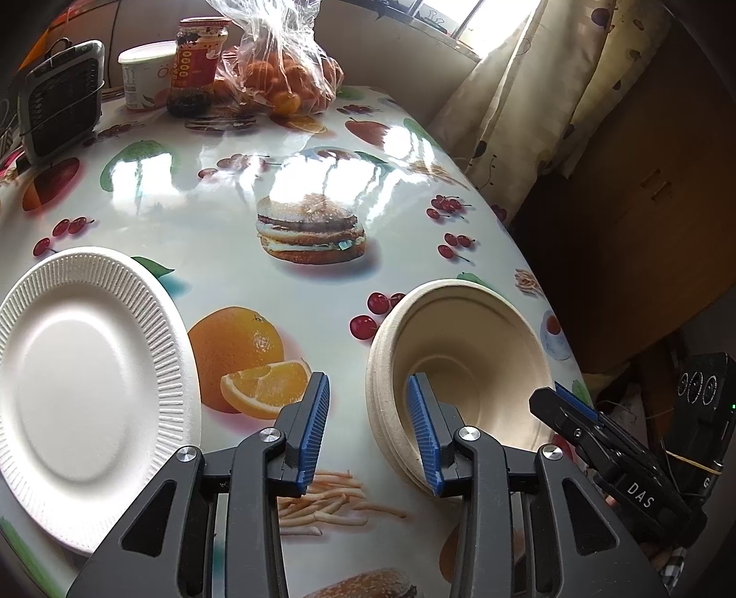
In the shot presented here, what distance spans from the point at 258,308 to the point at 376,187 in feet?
0.642

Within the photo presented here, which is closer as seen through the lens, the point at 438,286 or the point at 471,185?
the point at 438,286

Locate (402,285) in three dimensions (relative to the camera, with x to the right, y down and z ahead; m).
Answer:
(0.030, -0.020, 0.234)

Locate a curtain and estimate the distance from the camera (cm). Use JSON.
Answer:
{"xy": [529, 100], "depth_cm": 36.9}

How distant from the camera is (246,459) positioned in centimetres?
6.4

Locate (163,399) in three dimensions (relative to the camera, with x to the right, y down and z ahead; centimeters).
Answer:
(-9.9, 4.5, 10.7)

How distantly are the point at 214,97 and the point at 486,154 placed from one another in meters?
0.498

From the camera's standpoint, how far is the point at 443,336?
0.179 metres

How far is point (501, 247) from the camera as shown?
33.1 centimetres

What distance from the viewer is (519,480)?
0.200 feet

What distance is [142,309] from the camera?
0.115 m

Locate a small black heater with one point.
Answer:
(59, 115)

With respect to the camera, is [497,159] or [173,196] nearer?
[173,196]

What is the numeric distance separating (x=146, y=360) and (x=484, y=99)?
78.4 cm

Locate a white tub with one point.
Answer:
(142, 73)

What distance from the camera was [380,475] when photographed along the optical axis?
0.152 metres

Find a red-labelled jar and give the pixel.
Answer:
(195, 55)

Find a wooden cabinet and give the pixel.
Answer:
(644,193)

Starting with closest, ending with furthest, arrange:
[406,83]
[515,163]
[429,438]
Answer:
[429,438] → [515,163] → [406,83]

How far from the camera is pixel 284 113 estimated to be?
0.966 ft

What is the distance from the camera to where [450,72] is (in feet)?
1.673

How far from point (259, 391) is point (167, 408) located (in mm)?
56

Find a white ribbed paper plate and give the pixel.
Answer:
[88,373]
